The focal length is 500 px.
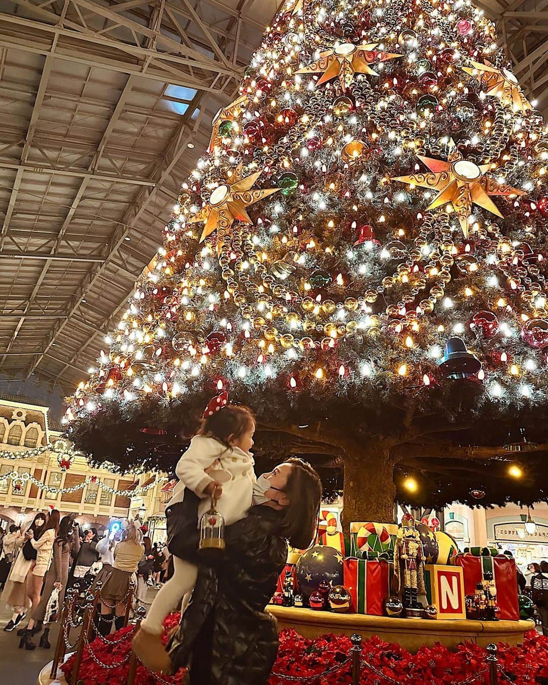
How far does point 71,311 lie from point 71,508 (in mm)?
14308

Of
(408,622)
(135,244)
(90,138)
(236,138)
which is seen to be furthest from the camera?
(135,244)

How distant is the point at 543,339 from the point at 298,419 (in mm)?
1739

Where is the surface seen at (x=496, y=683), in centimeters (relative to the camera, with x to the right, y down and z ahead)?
(124, 191, 278)

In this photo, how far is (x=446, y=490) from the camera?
7.26m

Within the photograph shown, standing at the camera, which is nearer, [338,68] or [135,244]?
[338,68]

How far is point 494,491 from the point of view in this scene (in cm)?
662

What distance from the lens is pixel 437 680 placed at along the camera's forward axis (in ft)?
9.43

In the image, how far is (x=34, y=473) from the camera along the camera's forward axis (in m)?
28.0

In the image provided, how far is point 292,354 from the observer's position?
134 inches

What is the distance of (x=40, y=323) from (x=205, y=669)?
23.3 metres

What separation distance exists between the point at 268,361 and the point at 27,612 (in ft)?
21.7

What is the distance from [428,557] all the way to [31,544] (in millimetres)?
5809

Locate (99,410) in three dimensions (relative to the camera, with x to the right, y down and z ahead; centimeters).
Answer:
(-151, 59, 430)

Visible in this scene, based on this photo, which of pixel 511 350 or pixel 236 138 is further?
pixel 236 138

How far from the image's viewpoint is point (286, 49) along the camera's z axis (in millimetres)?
5105

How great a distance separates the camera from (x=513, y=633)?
3619mm

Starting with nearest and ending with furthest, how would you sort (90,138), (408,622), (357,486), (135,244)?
(408,622) < (357,486) < (90,138) < (135,244)

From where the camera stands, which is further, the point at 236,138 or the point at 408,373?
the point at 236,138

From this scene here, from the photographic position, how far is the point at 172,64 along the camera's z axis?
9609 mm

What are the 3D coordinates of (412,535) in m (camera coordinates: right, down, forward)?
(0.96, 1.34, 3.45)

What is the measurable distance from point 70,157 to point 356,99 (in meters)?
9.49

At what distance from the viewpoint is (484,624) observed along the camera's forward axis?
339 centimetres
